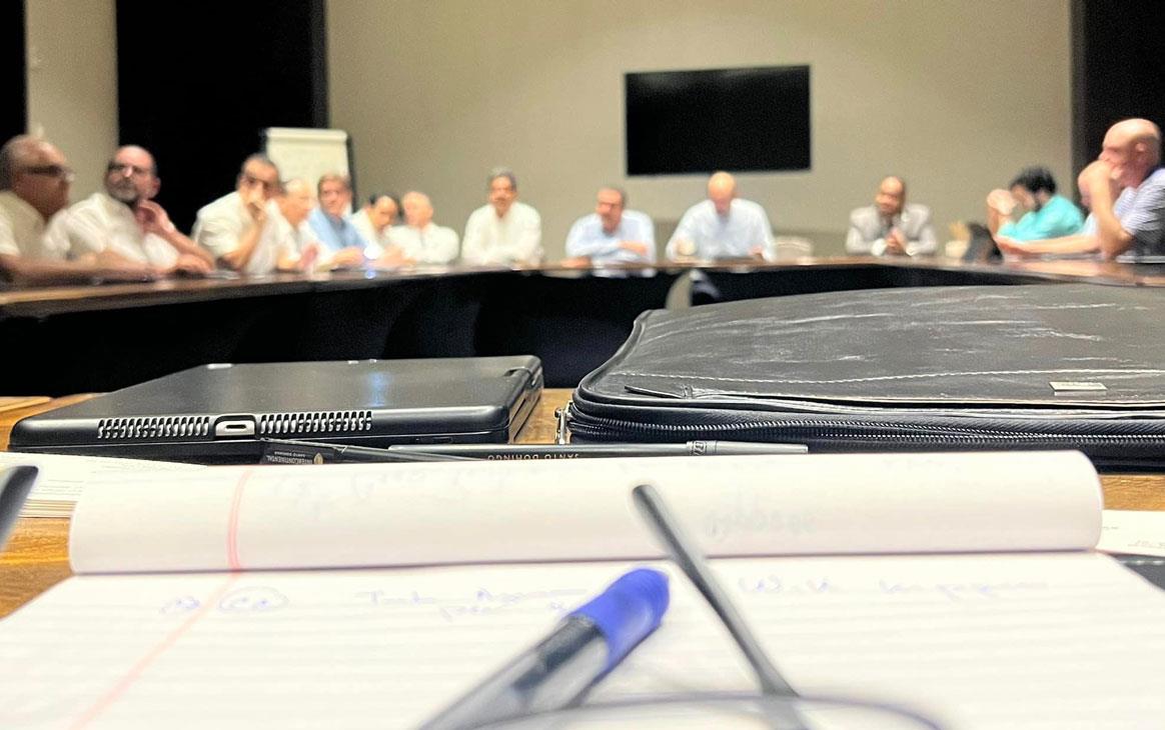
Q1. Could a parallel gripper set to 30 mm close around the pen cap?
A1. yes

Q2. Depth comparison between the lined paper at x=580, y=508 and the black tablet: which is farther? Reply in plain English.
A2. Given the lined paper at x=580, y=508 and the black tablet, the farther one from the lens is the black tablet.

